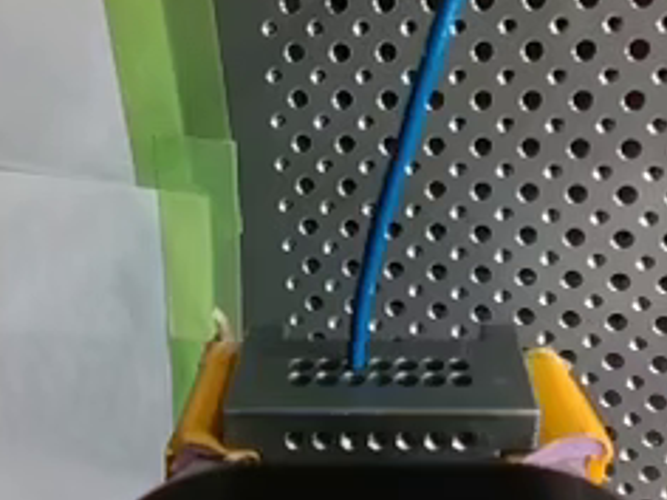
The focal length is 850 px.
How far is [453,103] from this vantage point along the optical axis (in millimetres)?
357

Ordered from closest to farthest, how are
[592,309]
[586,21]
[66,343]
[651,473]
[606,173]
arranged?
1. [586,21]
2. [606,173]
3. [592,309]
4. [651,473]
5. [66,343]

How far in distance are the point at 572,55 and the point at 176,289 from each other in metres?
0.220

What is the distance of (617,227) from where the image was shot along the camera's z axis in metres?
0.360

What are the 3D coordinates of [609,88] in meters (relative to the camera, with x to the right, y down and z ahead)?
(0.111, -0.065, 0.339)

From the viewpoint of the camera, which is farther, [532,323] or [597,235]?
[532,323]

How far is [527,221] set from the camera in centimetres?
36.9

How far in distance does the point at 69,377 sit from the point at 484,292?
240 millimetres

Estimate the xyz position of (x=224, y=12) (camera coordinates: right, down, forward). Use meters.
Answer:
(-0.046, -0.101, 0.366)

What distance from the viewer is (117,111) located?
0.398m

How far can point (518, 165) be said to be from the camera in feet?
1.182

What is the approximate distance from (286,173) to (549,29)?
0.429 feet

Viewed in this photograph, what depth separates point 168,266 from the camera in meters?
0.425

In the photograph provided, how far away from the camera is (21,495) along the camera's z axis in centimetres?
53.6

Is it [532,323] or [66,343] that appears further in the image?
[66,343]

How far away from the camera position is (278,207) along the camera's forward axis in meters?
0.396

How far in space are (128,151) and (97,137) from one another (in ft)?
0.054
